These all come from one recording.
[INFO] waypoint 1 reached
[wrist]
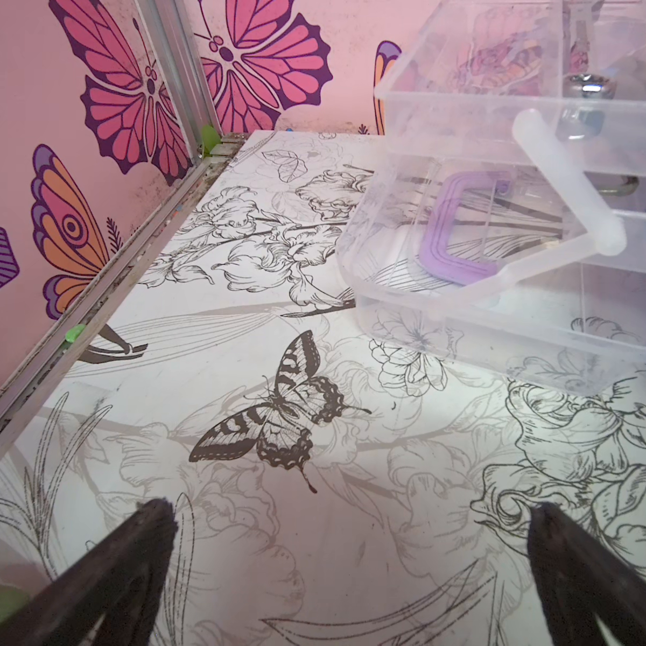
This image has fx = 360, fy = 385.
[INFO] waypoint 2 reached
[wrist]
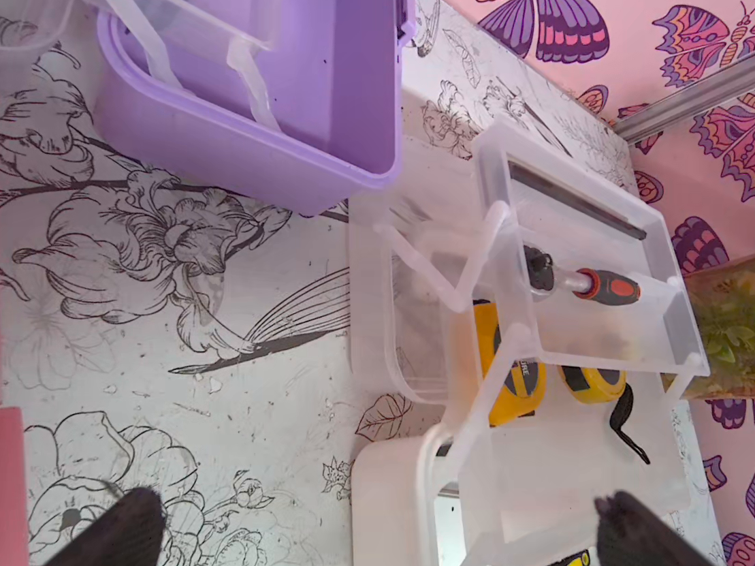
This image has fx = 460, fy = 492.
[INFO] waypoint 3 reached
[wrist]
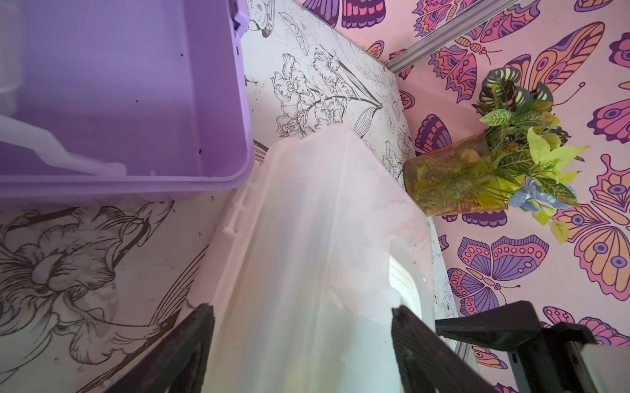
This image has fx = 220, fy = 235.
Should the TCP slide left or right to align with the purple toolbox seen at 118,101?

left

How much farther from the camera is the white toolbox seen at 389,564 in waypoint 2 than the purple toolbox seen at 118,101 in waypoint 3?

75 mm

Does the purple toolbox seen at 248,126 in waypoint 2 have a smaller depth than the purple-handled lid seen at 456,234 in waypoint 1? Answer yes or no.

yes

